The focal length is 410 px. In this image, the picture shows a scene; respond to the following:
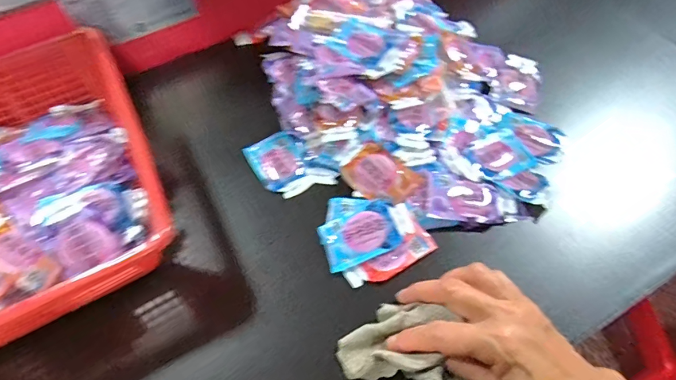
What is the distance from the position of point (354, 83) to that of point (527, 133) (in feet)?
0.615

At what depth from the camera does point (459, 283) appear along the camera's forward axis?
291 mm

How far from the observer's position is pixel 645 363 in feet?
2.867

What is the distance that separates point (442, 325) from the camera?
0.929ft

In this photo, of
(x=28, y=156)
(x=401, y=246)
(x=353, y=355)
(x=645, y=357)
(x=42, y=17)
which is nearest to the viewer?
(x=353, y=355)

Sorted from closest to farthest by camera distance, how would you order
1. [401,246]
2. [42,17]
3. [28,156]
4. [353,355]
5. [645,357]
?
[353,355]
[401,246]
[28,156]
[42,17]
[645,357]

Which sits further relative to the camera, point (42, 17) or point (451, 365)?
point (42, 17)

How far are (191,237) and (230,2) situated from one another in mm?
391

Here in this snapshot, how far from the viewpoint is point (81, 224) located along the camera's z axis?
1.111 feet

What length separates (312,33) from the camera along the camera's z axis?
453 millimetres

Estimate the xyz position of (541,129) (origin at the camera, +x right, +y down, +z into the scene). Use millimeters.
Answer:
(210, -62, 412)

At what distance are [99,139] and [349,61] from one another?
250 millimetres

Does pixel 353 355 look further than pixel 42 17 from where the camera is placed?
No

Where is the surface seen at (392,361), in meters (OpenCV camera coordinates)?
(0.039, 0.122, 0.286)

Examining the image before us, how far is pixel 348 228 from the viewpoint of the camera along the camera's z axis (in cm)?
36.0

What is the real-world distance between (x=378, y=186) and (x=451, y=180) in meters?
0.069

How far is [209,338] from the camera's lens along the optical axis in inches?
13.99

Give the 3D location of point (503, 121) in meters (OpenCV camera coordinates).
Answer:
(0.174, -0.071, 0.419)

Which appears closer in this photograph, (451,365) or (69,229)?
(451,365)

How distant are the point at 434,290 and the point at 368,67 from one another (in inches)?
9.10

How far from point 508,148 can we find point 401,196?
118 mm

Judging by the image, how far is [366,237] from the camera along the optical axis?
354mm

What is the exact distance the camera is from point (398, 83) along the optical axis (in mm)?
419
